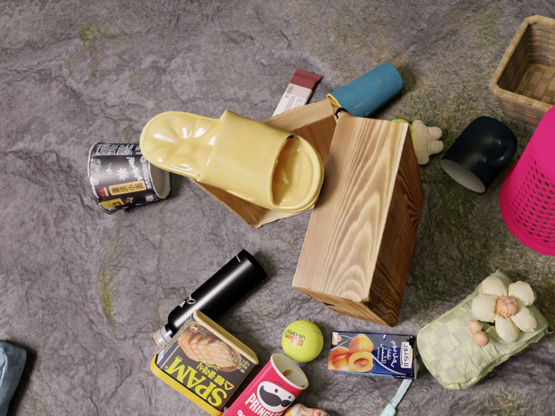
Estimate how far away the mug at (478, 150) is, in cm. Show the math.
Endpoints: (503, 123), (456, 182)
Actual span ≈ 11.6 cm
Apparent span = sqrt((503 - 456)^2 + (182 - 123)^2) = 75 px
Focal length ≈ 530 px
Distance from the camera = focal length * actual span / apparent span = 530 * 11.6 / 75 = 82.0 cm
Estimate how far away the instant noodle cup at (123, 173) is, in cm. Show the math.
Endpoints: (88, 177), (169, 177)
Actual span ≈ 15.2 cm
Apparent span = 169 - 88 = 81 px
Distance from the camera = focal length * actual span / apparent span = 530 * 15.2 / 81 = 99.5 cm
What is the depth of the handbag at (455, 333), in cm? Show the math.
Endpoints: (427, 369), (535, 296)
Actual span ≈ 18.4 cm
Apparent span = sqrt((535 - 427)^2 + (369 - 296)^2) = 130 px
Distance from the camera = focal length * actual span / apparent span = 530 * 18.4 / 130 = 75.0 cm
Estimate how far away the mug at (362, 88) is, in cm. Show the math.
Endpoints: (334, 105), (398, 70)
Actual span ≈ 12.8 cm
Apparent span = sqrt((398 - 334)^2 + (105 - 70)^2) = 73 px
Distance from the camera = focal length * actual span / apparent span = 530 * 12.8 / 73 = 92.9 cm
